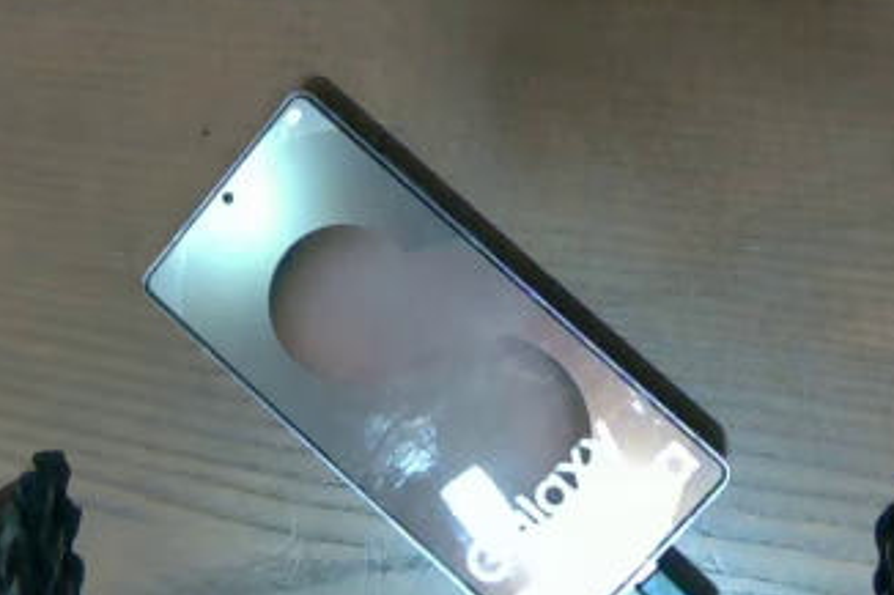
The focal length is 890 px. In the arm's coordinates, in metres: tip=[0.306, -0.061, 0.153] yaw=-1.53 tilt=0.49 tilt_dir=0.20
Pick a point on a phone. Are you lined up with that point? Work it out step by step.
Phone: pixel (486, 423)
Where the gripper would land: (545, 356)
Gap right in the picture ≈ -0.017 m
Gap up in the picture ≈ -0.019 m
Picture right, in the arm's axes = (cos(yaw), sin(yaw)) = (cos(-1.53), sin(-1.53)) = (0.041, -0.999)
Picture up, in the arm's axes = (-sin(yaw), cos(yaw)) = (0.999, 0.041)
Move = gap right * picture right + gap up * picture up = -0.017 * (0.041, -0.999) + (-0.019) * (0.999, 0.041) = (-0.020, 0.016) m
Target = tip + move = (0.306, -0.061) + (-0.020, 0.016) = (0.286, -0.045) m
Length of the move = sqrt((-0.020)^2 + 0.016^2) = 0.026 m
Lined up (within 0.02 m)? 0.026 >= 0.02, so no
